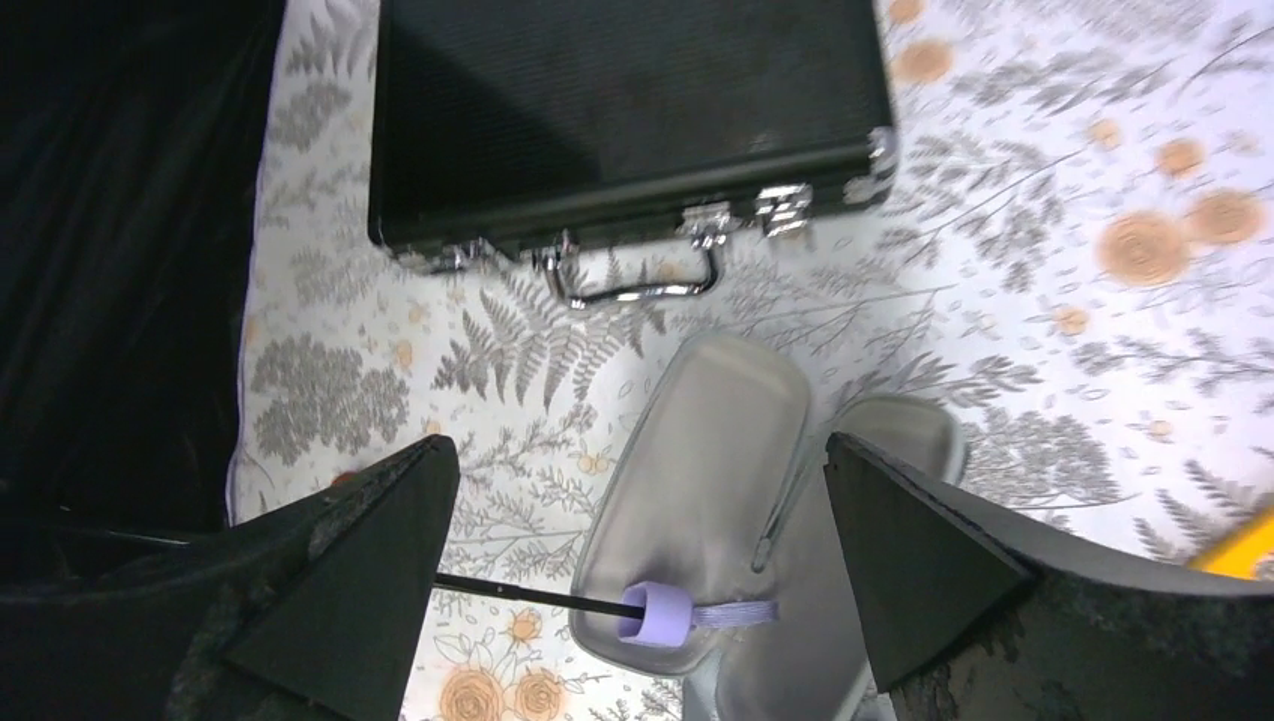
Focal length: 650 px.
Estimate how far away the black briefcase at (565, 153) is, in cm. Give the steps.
Real span ≈ 29.6 cm
Opposite edges: (373, 153), (897, 153)
Apparent span = 897 − 373 = 524 px
Depth = focal length × real span / apparent span = 650 × 29.6 / 524 = 36.7 cm
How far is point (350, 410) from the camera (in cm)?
43.0
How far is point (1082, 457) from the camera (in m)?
0.322
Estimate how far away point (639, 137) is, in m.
0.344
